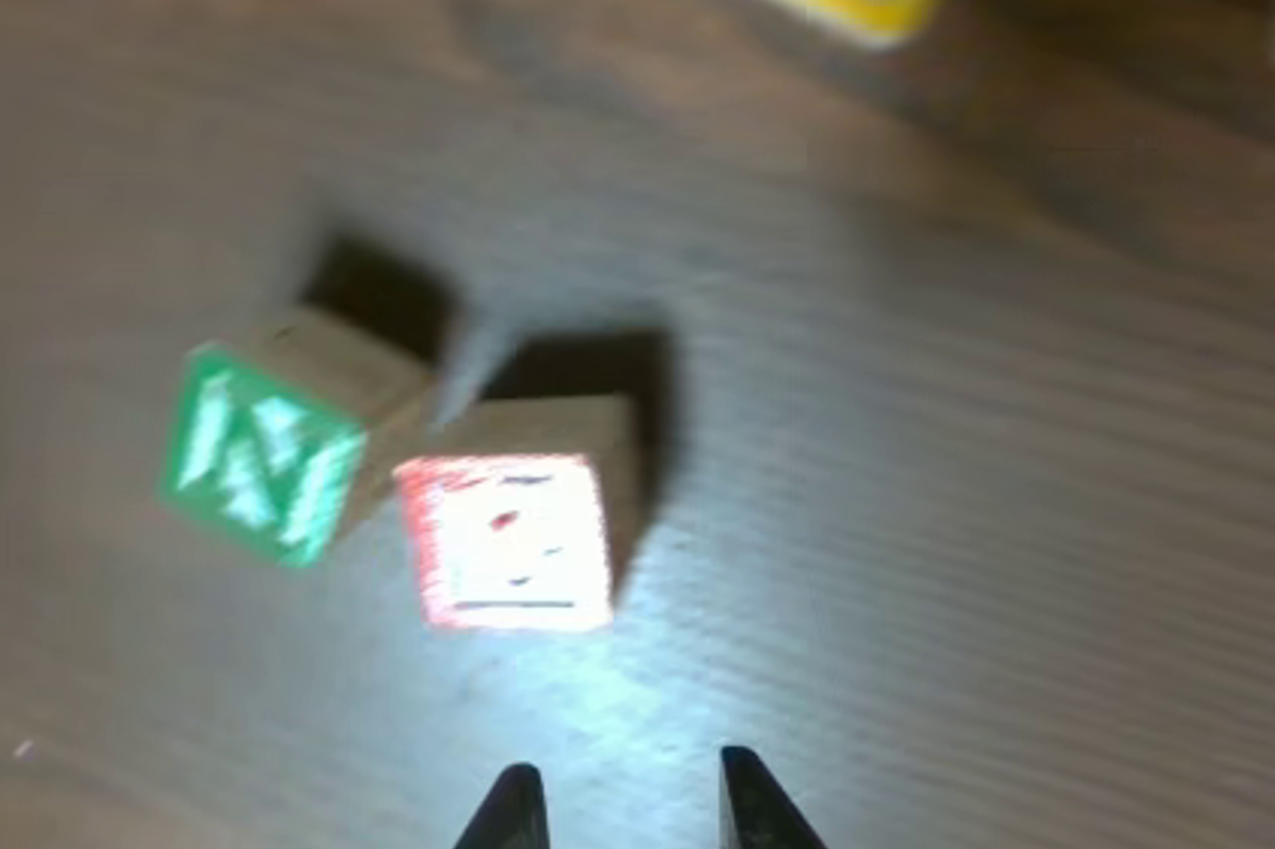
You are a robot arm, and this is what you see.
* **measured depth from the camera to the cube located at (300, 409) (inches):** 6
